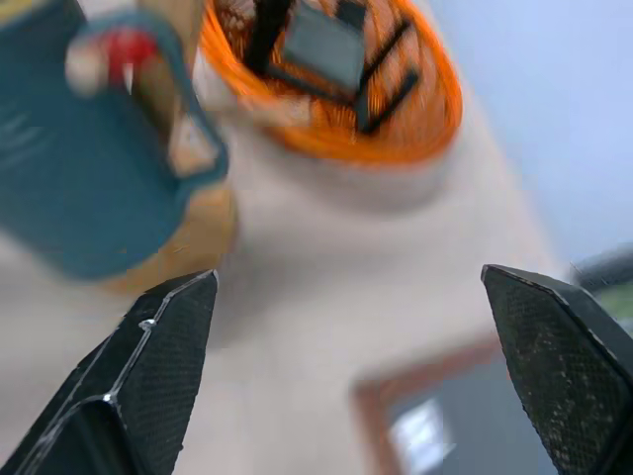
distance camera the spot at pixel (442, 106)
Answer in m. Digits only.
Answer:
0.347
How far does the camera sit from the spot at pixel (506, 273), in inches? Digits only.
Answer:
3.6
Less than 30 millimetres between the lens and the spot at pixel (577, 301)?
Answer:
no
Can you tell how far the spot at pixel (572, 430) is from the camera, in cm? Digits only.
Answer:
6.7
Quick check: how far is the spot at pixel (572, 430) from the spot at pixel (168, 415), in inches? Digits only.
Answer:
2.8
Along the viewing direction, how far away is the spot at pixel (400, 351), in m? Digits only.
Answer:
0.277
